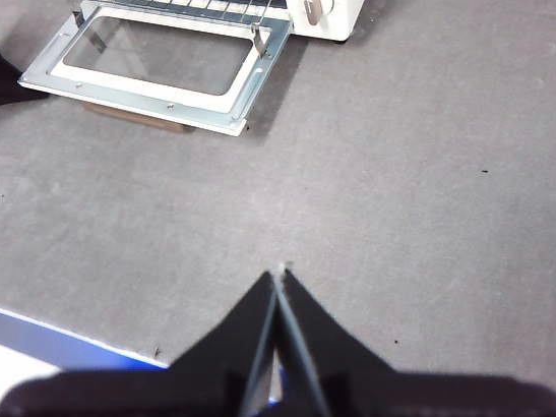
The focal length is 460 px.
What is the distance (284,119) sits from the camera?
1.659 feet

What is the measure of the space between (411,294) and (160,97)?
324 millimetres

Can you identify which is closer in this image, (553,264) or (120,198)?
(553,264)

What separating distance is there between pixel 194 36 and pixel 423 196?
0.36 metres

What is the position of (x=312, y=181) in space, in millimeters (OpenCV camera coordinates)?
(35, -28, 465)

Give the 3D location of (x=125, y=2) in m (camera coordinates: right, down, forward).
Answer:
(-0.194, -0.262, 0.578)

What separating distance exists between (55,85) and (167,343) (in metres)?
0.32

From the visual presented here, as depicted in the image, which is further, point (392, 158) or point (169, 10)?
point (169, 10)

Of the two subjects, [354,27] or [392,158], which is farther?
[354,27]

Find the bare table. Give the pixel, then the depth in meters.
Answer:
(435, 175), 0.446 meters

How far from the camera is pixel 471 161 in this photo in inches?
17.57

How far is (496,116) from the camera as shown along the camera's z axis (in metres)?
0.46

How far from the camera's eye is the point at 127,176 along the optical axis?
0.50m

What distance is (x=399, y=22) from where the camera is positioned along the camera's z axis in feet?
1.77

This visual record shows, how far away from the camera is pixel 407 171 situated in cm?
45.3

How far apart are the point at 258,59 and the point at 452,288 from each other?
304mm

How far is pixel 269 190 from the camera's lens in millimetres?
468

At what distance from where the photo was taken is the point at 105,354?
1.382ft
